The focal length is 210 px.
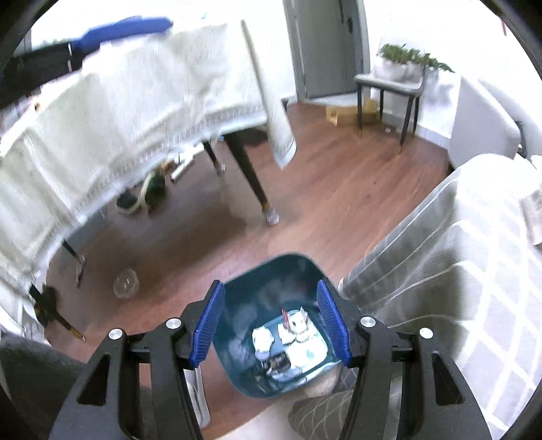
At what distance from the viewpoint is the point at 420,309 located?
0.134 metres

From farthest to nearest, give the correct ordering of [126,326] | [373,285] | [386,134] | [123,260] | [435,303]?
1. [386,134]
2. [123,260]
3. [126,326]
4. [373,285]
5. [435,303]

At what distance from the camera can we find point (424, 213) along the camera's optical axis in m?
0.179

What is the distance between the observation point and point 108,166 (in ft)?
1.076

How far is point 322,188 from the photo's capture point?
0.937 metres

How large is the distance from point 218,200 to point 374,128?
4.168 ft

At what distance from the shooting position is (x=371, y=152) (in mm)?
1094

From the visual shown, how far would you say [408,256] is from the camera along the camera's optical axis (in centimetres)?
21.3

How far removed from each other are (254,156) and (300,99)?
4.337 ft

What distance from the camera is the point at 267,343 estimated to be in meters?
0.507

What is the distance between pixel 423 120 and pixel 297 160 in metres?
1.101

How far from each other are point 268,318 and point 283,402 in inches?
10.26

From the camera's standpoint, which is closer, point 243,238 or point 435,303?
point 435,303

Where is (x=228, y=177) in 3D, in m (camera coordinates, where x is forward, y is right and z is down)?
(1.120, -0.232, -0.280)

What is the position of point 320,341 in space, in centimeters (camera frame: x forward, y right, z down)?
(50.7, 13.9, 31.6)

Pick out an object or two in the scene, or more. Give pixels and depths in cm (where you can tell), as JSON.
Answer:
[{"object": "clear cup", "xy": [126, 287]}, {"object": "teal trash bin", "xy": [268, 281], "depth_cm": 43.4}]

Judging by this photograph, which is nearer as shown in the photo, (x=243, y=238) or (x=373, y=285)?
(x=373, y=285)

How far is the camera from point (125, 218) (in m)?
1.076
